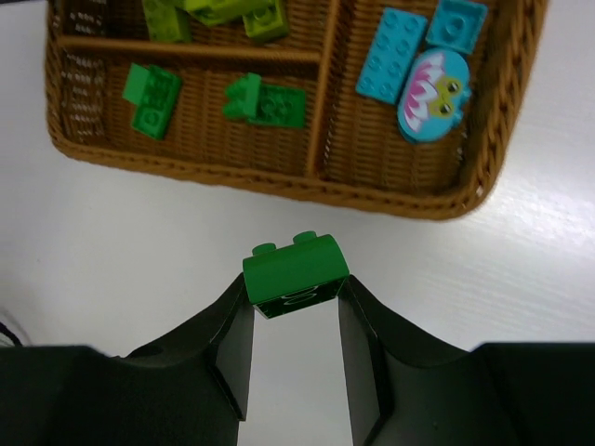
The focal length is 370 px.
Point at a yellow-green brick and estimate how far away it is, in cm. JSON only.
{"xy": [168, 23], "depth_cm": 33.0}
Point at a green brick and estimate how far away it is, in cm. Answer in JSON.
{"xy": [288, 279], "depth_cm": 11.3}
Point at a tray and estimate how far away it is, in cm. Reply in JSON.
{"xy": [350, 160], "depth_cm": 31.5}
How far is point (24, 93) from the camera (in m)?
0.433
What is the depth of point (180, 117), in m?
0.360
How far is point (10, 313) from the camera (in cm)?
49.2
